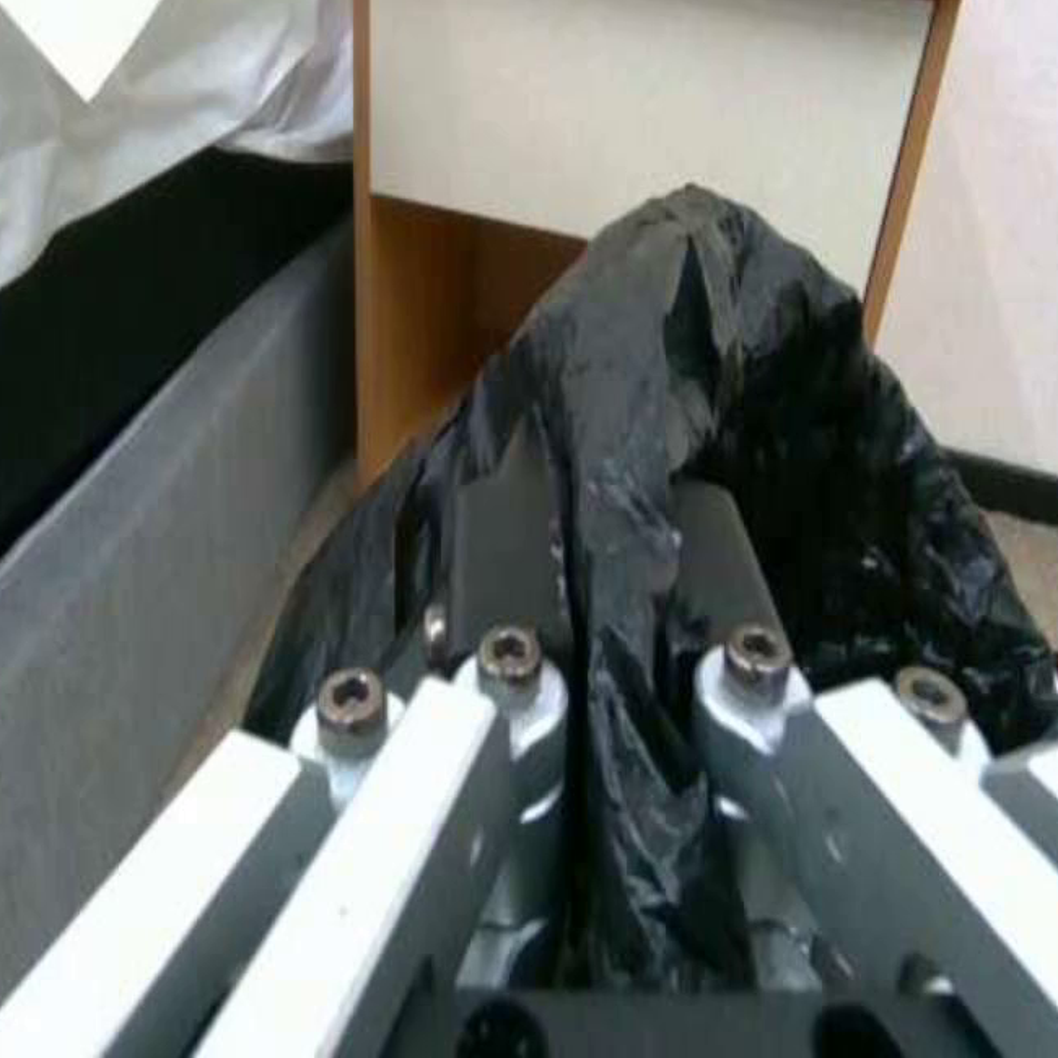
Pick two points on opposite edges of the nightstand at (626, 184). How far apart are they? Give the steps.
Real size ≈ 40.0 cm
Opposite edges: (355, 184), (912, 184)
Apparent size = 912 − 355 = 557 px
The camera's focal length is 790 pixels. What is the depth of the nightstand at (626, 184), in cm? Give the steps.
Distance = focal length × real size / apparent size = 790 × 40.0 / 557 = 56.7 cm
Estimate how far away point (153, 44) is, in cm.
40.6
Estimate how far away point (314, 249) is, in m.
0.762
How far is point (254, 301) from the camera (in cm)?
67.1
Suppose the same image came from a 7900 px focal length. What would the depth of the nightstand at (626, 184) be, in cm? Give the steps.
Distance = focal length × real size / apparent size = 7900 × 40.0 / 557 = 567.3 cm
